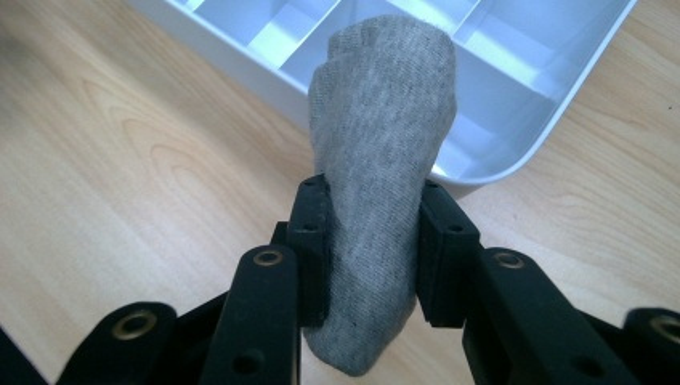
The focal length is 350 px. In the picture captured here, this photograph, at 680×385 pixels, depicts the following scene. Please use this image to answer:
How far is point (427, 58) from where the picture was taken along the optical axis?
0.078 metres

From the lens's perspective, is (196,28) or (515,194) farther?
(515,194)

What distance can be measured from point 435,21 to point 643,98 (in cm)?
14.9

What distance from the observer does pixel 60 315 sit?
21.2 cm

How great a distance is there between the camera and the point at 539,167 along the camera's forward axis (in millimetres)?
223

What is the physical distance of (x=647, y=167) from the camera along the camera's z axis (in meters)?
0.221

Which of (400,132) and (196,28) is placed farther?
(196,28)

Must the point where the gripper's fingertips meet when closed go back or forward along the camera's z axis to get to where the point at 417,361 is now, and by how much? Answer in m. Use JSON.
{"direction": "forward", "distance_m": 0.087}

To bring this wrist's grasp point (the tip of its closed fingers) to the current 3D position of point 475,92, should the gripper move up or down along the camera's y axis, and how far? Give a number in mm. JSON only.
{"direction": "up", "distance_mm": 64}

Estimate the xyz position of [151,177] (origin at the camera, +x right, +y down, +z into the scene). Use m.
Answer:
(-0.124, -0.010, 0.230)

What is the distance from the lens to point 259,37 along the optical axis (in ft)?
0.816

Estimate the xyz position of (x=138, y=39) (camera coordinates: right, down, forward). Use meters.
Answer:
(-0.147, -0.112, 0.254)

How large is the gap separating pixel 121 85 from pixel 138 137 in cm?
4.3

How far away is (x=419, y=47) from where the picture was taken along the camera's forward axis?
0.078m

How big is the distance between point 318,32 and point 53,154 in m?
0.198

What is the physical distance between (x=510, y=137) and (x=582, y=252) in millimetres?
85

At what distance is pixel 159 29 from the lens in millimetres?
255

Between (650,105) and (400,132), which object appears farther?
(650,105)

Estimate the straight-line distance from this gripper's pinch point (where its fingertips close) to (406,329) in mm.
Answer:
121

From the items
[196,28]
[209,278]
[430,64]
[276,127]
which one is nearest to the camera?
[430,64]

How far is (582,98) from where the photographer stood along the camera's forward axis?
233 mm

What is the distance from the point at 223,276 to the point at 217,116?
4.23 inches

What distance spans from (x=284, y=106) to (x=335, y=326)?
0.149m

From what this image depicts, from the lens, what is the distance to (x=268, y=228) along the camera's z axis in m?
0.219

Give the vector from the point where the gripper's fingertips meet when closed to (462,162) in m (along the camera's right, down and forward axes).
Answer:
(0.071, -0.025, 0.112)

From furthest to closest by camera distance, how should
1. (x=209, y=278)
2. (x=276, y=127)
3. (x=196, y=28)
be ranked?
(x=276, y=127) → (x=209, y=278) → (x=196, y=28)

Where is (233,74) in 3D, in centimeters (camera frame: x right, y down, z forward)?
(-6.9, -7.7, 22.6)
